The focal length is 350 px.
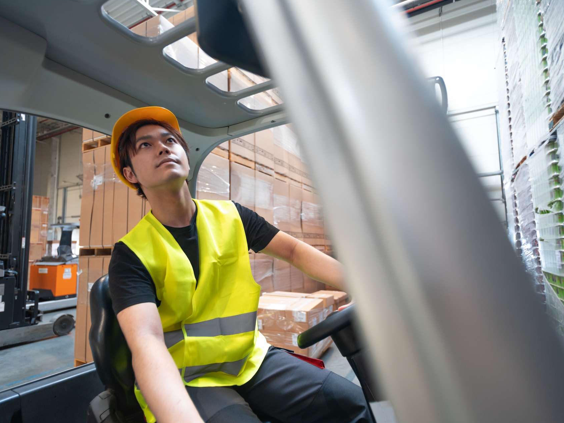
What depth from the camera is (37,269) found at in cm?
675

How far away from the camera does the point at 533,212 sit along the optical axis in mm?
1781

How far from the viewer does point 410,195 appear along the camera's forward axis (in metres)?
0.23

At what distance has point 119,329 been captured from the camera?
115cm

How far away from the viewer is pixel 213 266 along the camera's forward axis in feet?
3.96

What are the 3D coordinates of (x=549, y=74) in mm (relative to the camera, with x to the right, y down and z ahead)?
(1009, -517, 1355)

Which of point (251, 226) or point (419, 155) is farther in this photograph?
point (251, 226)

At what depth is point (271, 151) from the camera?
4.43m

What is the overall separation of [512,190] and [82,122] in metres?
2.64

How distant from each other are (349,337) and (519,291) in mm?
950

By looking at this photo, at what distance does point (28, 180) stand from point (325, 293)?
4010mm

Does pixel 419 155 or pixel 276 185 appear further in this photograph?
pixel 276 185

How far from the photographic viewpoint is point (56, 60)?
1.04 metres

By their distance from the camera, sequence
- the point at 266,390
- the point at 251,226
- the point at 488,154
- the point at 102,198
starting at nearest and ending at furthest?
the point at 266,390 < the point at 251,226 < the point at 102,198 < the point at 488,154

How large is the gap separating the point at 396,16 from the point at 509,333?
0.25m

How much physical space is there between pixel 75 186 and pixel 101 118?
1418cm

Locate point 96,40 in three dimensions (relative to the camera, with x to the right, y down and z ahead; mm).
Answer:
(-535, -494, 974)

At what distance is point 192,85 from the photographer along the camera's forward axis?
48.7 inches

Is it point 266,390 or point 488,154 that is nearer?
point 266,390

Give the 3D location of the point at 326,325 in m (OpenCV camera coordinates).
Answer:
(0.13, 0.35, 1.07)

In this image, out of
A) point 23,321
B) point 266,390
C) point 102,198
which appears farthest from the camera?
point 23,321

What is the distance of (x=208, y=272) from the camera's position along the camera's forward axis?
1.18 metres

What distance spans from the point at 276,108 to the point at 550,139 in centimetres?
106
